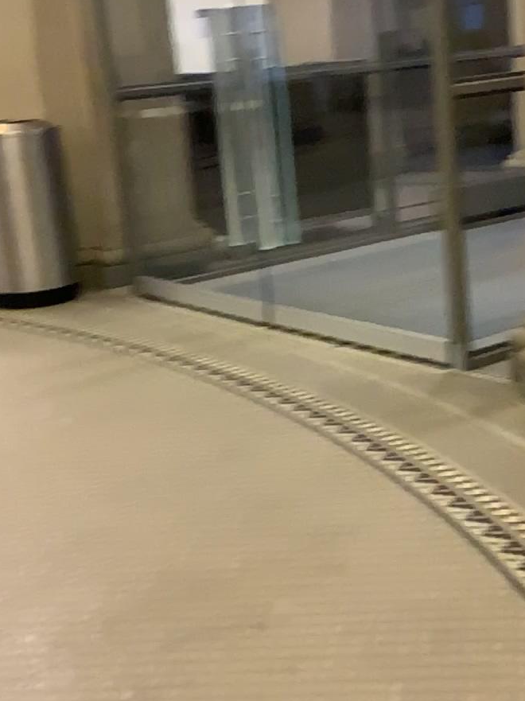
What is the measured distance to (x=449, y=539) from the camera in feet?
11.5

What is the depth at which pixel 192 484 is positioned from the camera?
13.5 ft

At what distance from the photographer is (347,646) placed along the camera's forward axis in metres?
2.97

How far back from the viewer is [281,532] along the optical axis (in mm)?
3668

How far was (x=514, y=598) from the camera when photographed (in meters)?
3.11

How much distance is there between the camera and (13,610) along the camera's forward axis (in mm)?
3351

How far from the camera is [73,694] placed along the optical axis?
288cm
